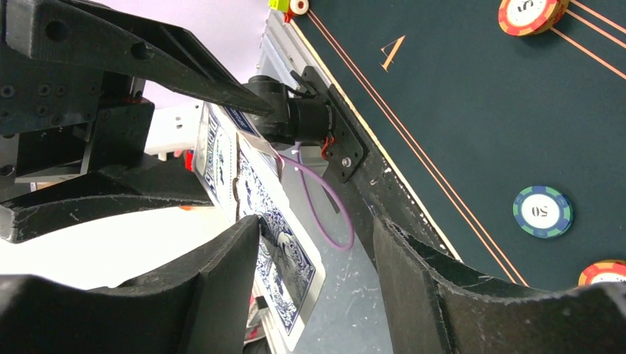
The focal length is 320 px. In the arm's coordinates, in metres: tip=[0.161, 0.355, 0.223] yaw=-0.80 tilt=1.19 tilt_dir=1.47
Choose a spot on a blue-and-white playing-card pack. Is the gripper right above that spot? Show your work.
Blue-and-white playing-card pack: pixel (238, 162)
Going straight down, the gripper lands at: (314, 238)
Offset right in the image ≈ -0.027 m
Offset up in the image ≈ 0.035 m
Image right, in the arm's axes = (cos(yaw), sin(yaw)) = (cos(-0.80), sin(-0.80)) = (0.697, -0.717)
Image up, in the arm's axes = (-sin(yaw), cos(yaw)) = (0.717, 0.697)
Move = offset right · image right + offset up · image up = -0.027 · (0.697, -0.717) + 0.035 · (0.717, 0.697) = (0.006, 0.044) m
New position = tip + move = (0.161, 0.355) + (0.006, 0.044) = (0.167, 0.399) m
Distance to move = √(0.006² + 0.044²) = 0.044 m
Lined up (within 0.02 m)? 0.044 ≥ 0.02, so no
